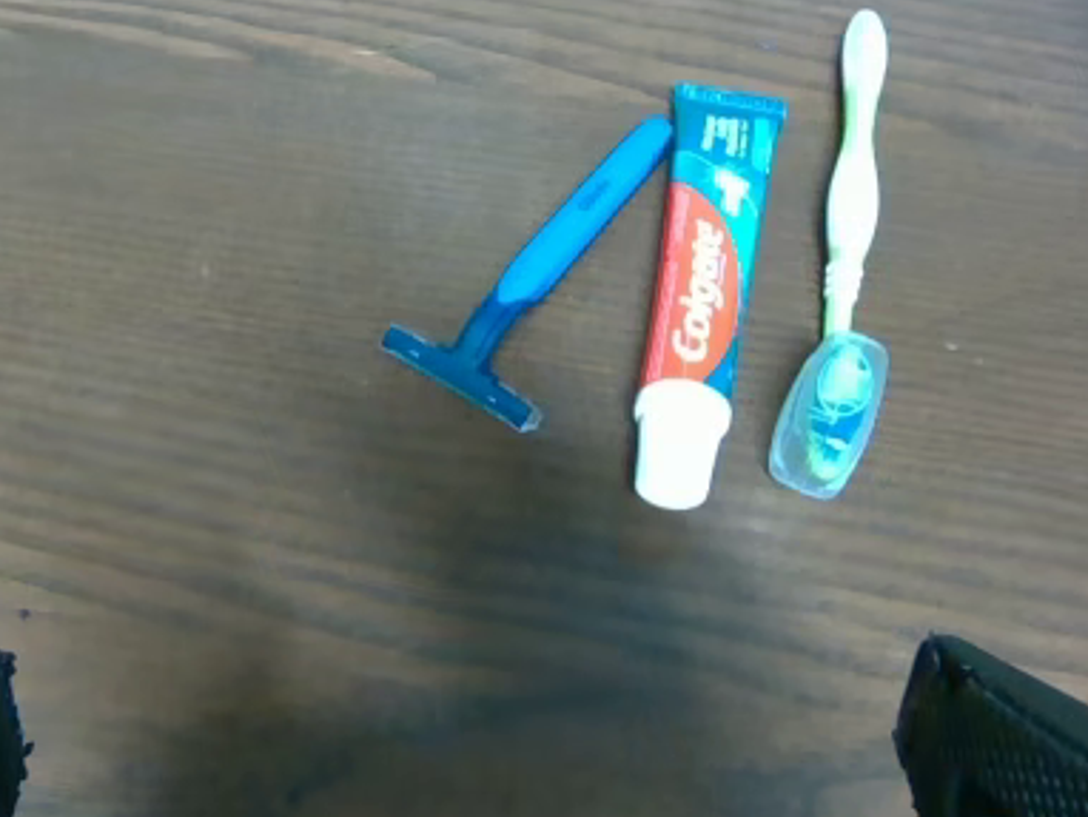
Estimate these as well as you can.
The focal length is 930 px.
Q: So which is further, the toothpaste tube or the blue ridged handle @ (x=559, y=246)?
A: The toothpaste tube.
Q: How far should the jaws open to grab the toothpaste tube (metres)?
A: Approximately 0.021 metres.
